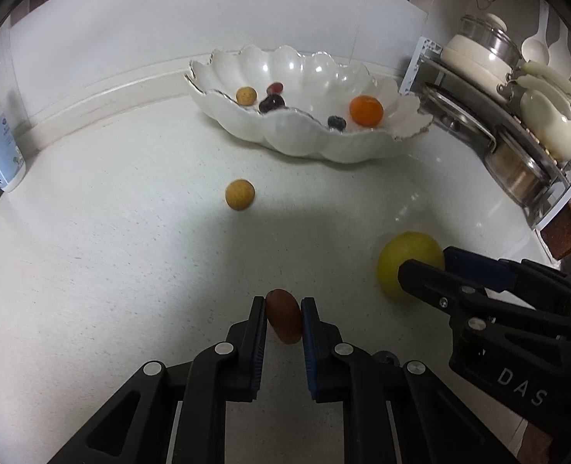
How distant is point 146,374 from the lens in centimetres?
5.8

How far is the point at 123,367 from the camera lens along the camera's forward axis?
9.9 centimetres

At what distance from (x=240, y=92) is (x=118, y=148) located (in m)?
0.16

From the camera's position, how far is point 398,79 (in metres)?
0.42

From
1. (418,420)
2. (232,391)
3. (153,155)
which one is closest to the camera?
(418,420)

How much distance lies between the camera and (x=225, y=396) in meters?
0.06

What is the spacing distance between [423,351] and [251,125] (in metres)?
0.21

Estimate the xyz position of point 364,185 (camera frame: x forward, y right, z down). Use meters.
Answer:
(0.215, 0.075, -0.045)

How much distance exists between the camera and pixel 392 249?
141 millimetres

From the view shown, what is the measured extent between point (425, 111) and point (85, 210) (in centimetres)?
62.9

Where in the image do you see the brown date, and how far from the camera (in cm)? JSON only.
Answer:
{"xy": [283, 320], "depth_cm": 10.7}

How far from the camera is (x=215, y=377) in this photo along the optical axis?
6.0 centimetres

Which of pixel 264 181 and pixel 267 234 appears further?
pixel 264 181

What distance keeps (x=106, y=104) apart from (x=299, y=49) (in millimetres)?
321

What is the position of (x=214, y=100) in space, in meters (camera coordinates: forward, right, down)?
(0.157, -0.054, -0.102)

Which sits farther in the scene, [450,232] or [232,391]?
[450,232]

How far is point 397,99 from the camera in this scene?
0.26 meters

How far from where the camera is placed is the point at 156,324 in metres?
0.12
